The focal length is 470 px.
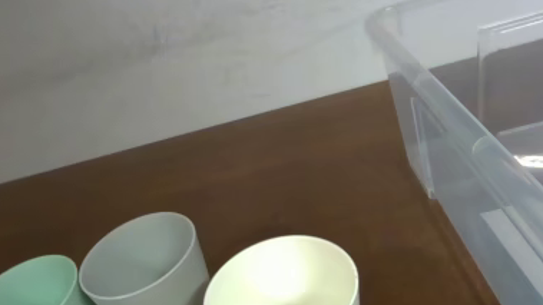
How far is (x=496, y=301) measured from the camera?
0.285 meters

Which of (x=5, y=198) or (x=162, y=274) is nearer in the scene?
(x=162, y=274)

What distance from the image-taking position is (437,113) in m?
0.240

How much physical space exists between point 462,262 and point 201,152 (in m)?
0.352

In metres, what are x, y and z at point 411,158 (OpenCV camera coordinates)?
(0.123, 0.006, 0.413)

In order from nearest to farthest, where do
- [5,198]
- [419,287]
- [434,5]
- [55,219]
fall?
[419,287], [434,5], [55,219], [5,198]

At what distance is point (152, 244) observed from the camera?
322mm

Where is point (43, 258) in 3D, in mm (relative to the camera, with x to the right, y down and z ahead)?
(-155, 72, 307)

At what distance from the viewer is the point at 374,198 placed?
407 mm

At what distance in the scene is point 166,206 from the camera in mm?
491

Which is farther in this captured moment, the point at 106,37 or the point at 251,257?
the point at 106,37

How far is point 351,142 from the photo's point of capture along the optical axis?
502 mm

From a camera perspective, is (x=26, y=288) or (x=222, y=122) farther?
(x=222, y=122)

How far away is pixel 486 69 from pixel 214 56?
1.063ft

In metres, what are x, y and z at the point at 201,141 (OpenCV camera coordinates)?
(-0.092, -0.014, 0.613)

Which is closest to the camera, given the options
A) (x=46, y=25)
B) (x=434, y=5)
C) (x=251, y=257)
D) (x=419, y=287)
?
(x=251, y=257)

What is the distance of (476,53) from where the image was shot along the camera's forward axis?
414 mm

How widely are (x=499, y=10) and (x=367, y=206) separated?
19.7cm

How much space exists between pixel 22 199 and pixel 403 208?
0.498 m

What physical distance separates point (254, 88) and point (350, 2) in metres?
0.159

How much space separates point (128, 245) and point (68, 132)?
389mm

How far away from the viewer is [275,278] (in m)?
0.266

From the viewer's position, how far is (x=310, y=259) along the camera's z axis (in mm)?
257
